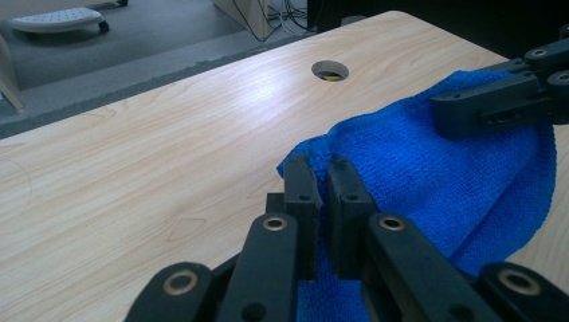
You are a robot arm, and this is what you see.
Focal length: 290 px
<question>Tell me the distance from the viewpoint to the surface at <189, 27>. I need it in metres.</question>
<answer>About 1.634 m.</answer>
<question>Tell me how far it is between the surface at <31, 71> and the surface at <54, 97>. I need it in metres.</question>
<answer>Roughly 0.248 m.</answer>
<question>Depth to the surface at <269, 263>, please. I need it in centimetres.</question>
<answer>The depth is 5.8 cm.</answer>
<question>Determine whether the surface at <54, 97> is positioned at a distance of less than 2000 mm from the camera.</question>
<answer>yes</answer>
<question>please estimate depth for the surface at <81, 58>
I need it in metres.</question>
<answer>That's 1.371 m.</answer>
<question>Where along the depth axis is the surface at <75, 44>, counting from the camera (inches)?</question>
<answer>Close to 56.8 in.</answer>
